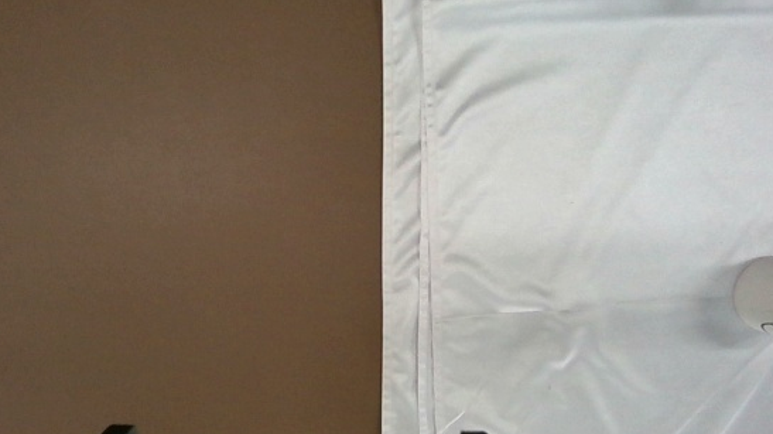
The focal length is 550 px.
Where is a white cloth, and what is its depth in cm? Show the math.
Location: (581, 176)
Opposite edges: (383, 278), (734, 278)
Apparent size = 734 − 383 = 351 px
Real size ≈ 39.8 cm
Distance = focal length × real size / apparent size = 550 × 39.8 / 351 = 62.4 cm
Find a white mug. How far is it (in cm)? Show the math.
Location: (758, 289)
Opposite edges: (757, 259), (757, 328)
Apparent size = 328 − 259 = 69 px
Real size ≈ 7.8 cm
Distance = focal length × real size / apparent size = 550 × 7.8 / 69 = 62.2 cm
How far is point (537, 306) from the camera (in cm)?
62.2
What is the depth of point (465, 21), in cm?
59.4
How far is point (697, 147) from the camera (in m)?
0.60
